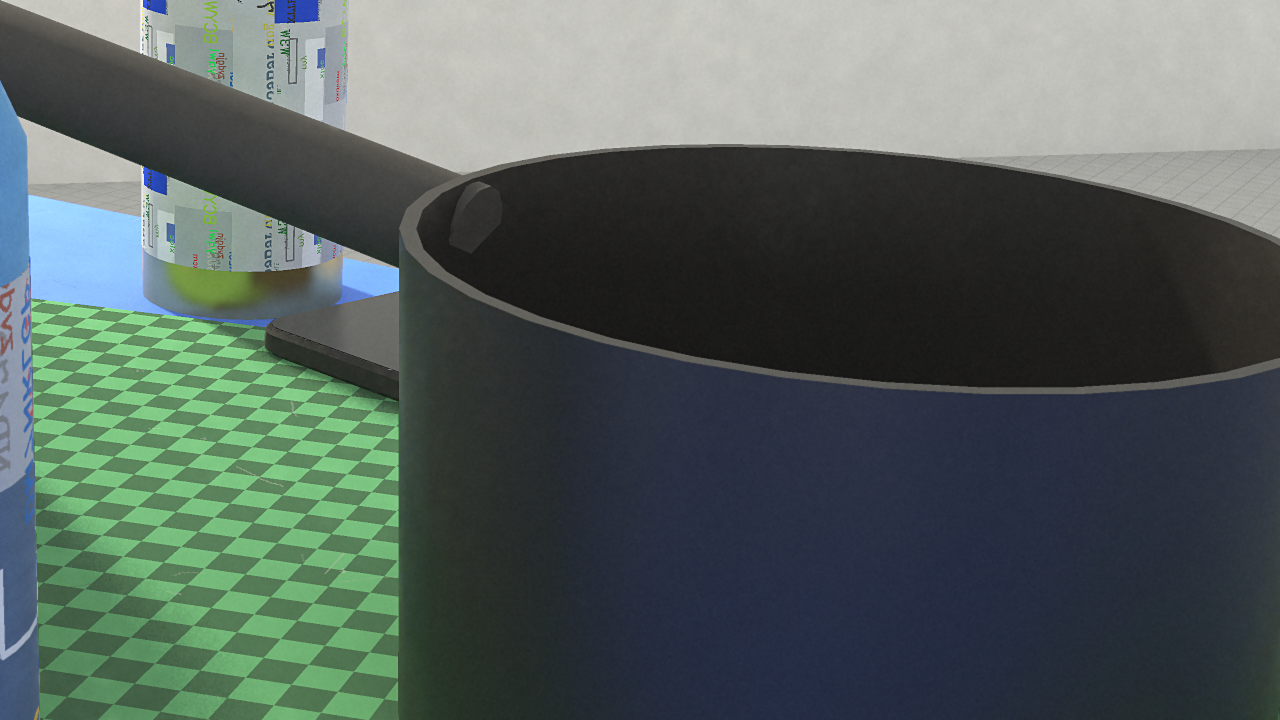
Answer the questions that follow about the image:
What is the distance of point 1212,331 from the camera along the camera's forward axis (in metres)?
0.44

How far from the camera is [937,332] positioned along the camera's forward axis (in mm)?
487

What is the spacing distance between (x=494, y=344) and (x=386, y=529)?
0.550ft

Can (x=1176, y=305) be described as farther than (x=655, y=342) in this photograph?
No

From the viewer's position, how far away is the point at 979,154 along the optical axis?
4.39m

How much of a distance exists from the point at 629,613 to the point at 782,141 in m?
3.91

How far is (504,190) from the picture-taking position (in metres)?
0.45

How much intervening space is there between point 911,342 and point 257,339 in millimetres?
228

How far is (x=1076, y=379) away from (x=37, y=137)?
3.41m

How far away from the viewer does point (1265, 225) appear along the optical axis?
3976 millimetres

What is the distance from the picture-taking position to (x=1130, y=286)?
1.510ft

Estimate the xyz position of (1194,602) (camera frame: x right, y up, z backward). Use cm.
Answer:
(8.7, -3.8, -34.9)

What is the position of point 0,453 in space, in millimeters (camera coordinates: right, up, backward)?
(-90, -13, -311)

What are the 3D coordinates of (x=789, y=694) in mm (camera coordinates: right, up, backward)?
(23, -51, -339)

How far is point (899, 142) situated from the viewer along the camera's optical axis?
4.32 m

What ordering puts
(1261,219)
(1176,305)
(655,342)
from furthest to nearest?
(1261,219) → (655,342) → (1176,305)

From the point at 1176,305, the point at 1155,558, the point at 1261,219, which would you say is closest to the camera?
the point at 1155,558

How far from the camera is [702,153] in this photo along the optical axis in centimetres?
47.5

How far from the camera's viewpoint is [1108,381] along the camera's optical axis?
468 millimetres

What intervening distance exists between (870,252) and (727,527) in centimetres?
16.4

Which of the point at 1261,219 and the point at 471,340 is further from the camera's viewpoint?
the point at 1261,219
